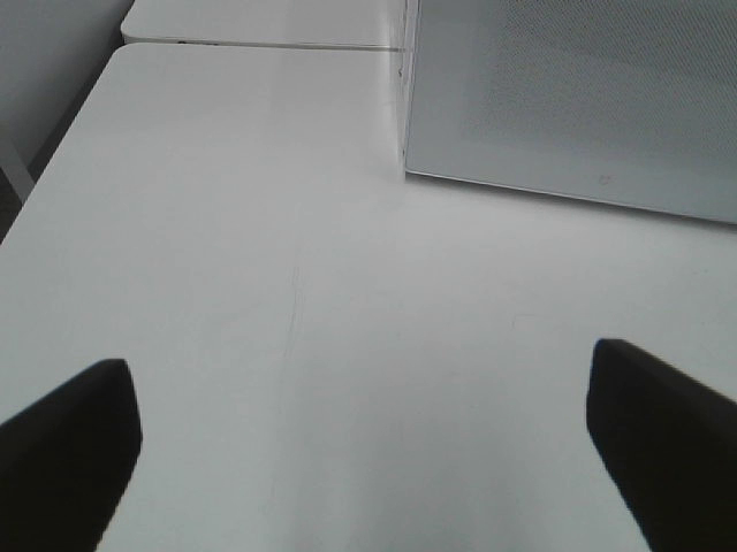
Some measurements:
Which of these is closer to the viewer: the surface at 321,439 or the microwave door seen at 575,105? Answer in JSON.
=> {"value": "surface at 321,439"}
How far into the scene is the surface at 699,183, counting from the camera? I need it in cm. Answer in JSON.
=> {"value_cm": 47.2}
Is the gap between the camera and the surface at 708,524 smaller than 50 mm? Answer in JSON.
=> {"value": false}
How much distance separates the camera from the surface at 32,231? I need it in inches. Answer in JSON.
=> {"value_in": 19.4}
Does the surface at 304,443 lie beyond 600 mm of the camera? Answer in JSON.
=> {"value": false}
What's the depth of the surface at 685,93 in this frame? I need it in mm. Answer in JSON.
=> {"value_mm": 420}
